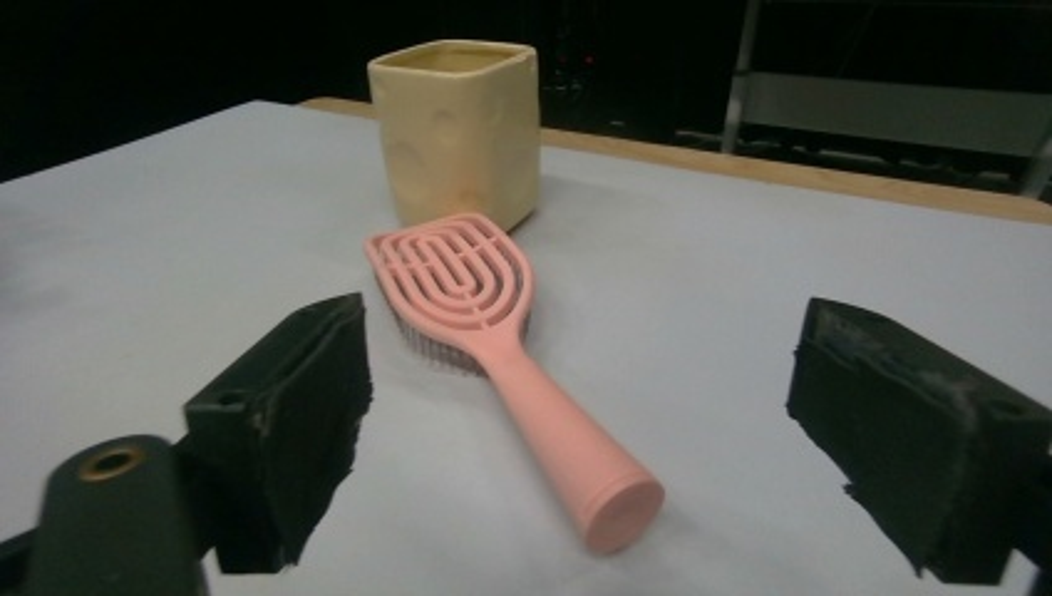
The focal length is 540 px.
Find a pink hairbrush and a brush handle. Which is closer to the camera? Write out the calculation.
Pink hairbrush: at (455, 274), depth ≈ 27.7 cm
Brush handle: at (611, 492), depth ≈ 16.5 cm
Compare the depths: 16.5 < 27.7
Answer: brush handle
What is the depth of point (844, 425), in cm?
8.2
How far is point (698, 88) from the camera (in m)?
1.64
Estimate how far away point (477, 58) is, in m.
0.36
